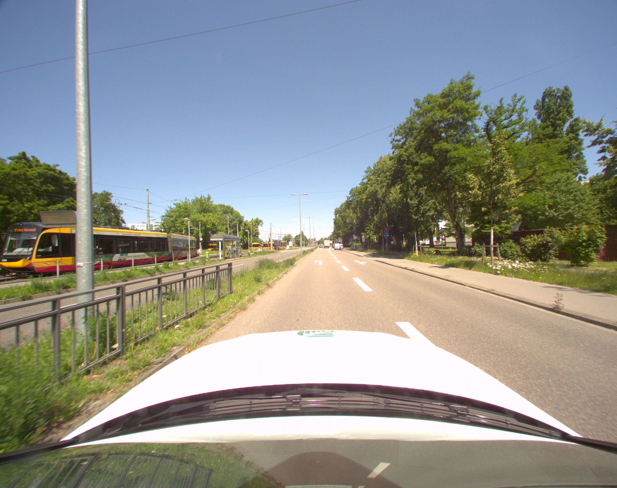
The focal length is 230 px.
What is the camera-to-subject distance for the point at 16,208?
28.0 m

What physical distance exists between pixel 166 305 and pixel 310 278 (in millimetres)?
6473

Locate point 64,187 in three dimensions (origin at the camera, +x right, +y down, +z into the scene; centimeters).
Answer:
(-4074, -891, 3782)

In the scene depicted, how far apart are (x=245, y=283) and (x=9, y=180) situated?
1598 inches

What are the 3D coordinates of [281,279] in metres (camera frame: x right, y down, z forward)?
(-1.41, 1.63, 10.31)

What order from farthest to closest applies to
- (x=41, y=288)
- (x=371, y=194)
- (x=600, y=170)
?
(x=371, y=194), (x=600, y=170), (x=41, y=288)

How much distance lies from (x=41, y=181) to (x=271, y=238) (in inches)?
1575

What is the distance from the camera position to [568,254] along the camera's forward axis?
1149 cm

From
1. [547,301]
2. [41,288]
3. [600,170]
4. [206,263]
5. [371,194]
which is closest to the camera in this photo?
[547,301]

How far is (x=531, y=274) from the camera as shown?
337 inches

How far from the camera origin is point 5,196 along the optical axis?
27.7 metres

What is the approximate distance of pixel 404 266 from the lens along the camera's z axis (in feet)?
46.6

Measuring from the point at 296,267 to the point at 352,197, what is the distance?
40030 mm

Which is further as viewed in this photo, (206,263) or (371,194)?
(371,194)

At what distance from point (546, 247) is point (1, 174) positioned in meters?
53.8

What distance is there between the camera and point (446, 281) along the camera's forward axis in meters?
9.16

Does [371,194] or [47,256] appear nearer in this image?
[47,256]

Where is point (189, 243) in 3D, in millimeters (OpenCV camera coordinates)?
(-10784, 116, 20119)

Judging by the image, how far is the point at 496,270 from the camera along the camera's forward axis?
9.99 meters

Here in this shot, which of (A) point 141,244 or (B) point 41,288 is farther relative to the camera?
(A) point 141,244

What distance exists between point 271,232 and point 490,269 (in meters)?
51.1

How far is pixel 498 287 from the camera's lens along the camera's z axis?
7276 mm

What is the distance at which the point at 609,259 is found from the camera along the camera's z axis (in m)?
14.7
